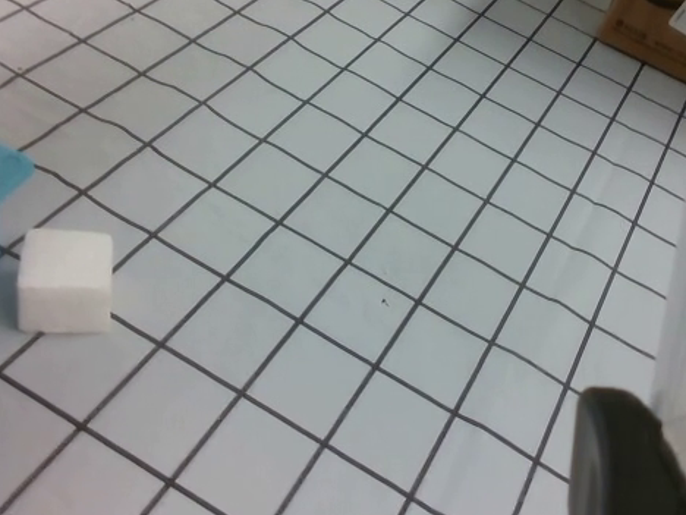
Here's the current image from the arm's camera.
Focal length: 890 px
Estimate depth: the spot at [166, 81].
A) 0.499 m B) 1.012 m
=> A) 0.499 m
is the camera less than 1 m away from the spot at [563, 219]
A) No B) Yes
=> B) Yes
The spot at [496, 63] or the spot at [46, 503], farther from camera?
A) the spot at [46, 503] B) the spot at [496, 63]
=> B) the spot at [496, 63]
